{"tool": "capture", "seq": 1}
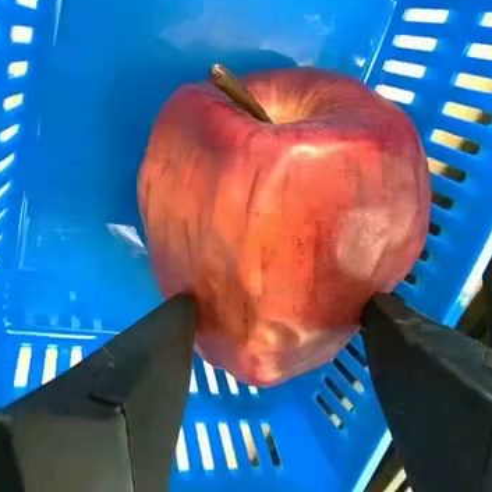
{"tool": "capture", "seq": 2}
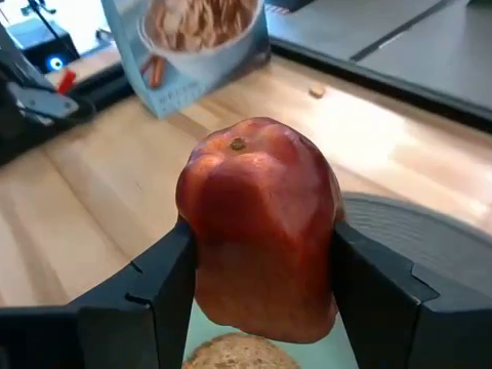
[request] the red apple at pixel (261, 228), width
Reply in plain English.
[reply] I'd say 4.1 cm.
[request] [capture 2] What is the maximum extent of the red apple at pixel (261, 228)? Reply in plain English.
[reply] Roughly 7.0 cm at its longest.
